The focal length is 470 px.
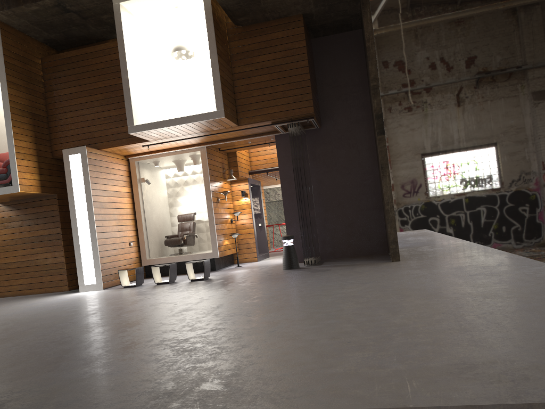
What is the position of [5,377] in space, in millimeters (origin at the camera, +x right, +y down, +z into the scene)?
(-2046, 1148, 3614)

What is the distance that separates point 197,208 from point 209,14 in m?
5.55

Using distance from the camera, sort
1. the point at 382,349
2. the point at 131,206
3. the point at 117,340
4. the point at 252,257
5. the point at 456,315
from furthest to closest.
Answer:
the point at 252,257, the point at 131,206, the point at 117,340, the point at 456,315, the point at 382,349

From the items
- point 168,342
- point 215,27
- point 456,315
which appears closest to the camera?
point 456,315

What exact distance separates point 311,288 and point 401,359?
3551 mm

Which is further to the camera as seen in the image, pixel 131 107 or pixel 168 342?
pixel 131 107

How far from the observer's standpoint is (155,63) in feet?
34.8

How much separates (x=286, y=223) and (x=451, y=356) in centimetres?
830

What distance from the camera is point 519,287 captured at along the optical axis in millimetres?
4767

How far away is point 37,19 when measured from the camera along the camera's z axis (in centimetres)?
979

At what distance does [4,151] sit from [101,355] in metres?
9.02

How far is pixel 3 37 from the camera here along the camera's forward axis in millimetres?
9684

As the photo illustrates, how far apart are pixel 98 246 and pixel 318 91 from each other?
19.6ft

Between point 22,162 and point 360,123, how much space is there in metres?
7.30

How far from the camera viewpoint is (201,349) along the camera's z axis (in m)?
3.78

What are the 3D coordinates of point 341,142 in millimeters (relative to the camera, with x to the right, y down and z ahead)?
(1584, -1940, 10751)

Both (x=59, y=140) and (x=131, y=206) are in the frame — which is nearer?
(x=59, y=140)

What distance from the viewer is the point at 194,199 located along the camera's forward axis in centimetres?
1315

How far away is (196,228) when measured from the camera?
43.2 feet

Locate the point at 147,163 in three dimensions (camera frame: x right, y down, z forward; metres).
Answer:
(-3.23, -1.66, 12.18)

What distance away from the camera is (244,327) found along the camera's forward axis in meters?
4.43

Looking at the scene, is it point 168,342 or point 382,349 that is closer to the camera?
point 382,349

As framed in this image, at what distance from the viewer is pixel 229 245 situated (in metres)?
12.2
